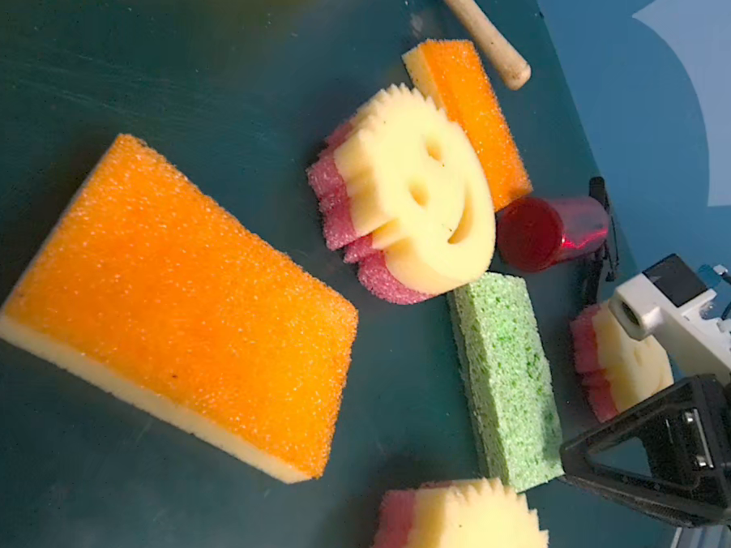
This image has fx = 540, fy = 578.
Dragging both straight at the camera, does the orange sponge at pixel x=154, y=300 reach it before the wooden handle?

yes

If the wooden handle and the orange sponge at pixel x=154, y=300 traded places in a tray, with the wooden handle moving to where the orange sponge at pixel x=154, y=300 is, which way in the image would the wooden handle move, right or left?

left

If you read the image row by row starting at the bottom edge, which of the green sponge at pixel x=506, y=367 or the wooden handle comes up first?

the green sponge

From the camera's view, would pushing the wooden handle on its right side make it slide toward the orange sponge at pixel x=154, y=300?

yes

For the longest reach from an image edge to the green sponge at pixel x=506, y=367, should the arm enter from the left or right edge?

left

